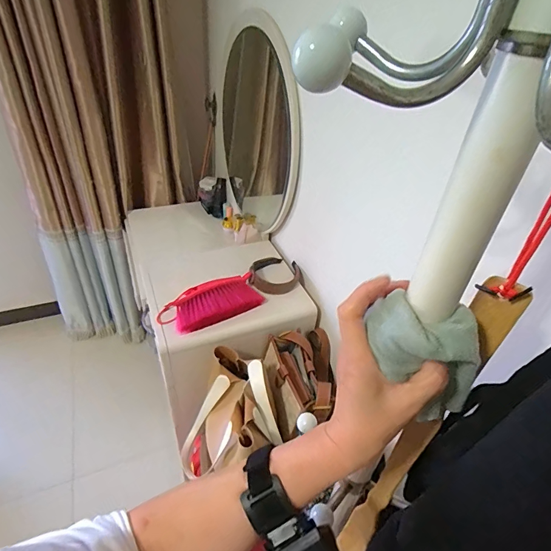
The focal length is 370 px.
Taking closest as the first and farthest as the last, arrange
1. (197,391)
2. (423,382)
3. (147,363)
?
(423,382) < (197,391) < (147,363)

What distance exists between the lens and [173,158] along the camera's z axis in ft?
4.87

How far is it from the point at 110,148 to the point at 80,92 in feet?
0.75

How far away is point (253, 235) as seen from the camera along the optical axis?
1166mm

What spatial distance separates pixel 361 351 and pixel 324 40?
21.7 centimetres

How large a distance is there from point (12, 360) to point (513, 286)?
218.9 cm

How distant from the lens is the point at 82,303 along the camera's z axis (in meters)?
1.75

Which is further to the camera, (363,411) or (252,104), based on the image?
(252,104)

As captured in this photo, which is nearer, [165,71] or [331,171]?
[331,171]

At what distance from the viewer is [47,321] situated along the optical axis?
184.1 cm

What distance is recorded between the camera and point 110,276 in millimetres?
1647

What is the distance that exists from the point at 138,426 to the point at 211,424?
1.15m

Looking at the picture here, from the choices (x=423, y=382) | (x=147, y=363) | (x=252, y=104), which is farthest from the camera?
(x=147, y=363)

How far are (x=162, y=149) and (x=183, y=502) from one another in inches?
55.19

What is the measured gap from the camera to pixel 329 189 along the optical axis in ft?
3.13

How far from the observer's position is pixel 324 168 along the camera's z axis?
3.043 feet

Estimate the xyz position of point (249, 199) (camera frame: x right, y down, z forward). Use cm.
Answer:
(-11.2, -33.2, 160.4)

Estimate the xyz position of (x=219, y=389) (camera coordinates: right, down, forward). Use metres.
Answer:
(-0.128, 0.260, 0.838)

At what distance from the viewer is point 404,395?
288mm

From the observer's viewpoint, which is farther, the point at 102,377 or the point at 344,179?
the point at 102,377

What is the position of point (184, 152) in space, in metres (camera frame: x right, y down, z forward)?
(-0.372, -0.504, 1.511)

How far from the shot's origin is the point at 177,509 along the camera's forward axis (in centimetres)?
30.8

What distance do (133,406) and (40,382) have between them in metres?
0.49
